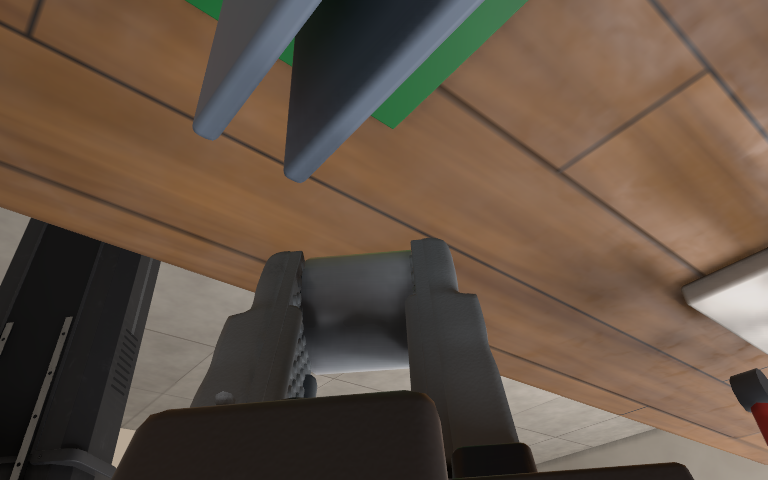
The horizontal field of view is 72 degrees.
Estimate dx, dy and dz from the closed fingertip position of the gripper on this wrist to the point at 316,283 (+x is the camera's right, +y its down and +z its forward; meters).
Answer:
(-0.012, -0.002, -0.015)

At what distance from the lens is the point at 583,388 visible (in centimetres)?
59.8

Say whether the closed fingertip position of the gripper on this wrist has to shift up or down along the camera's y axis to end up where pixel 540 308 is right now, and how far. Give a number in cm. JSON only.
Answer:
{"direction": "down", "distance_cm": 4.4}

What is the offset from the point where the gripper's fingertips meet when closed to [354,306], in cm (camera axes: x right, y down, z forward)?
(-0.1, 0.4, -1.8)

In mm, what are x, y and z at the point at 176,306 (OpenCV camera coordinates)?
(-769, 246, 1976)

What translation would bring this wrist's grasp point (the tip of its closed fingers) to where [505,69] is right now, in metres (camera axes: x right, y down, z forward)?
(0.065, -0.095, 0.099)

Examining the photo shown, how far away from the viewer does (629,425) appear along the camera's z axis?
3426 millimetres

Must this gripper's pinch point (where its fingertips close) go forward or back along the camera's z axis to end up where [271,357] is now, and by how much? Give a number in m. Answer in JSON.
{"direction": "back", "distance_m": 0.047}

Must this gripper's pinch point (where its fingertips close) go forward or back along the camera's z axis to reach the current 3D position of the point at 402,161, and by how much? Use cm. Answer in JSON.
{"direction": "forward", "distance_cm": 14.4}

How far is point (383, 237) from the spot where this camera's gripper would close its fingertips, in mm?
200

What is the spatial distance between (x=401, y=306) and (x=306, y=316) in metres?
0.025

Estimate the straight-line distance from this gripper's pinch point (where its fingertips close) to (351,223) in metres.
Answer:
0.188

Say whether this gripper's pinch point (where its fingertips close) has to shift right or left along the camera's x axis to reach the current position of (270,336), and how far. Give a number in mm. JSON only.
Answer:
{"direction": "left", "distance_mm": 19}

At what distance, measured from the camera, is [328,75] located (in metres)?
0.122

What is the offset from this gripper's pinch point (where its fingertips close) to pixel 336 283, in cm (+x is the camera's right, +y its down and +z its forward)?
(-0.6, -0.2, -1.5)

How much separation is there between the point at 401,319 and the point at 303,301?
0.026 meters

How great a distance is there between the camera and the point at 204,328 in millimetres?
2119

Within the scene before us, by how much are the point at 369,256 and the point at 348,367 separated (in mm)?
31

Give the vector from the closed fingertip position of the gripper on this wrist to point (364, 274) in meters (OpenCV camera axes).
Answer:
(0.001, -0.004, -0.014)

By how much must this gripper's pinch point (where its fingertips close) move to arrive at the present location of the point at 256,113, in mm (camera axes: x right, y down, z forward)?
(-58, -77, 112)
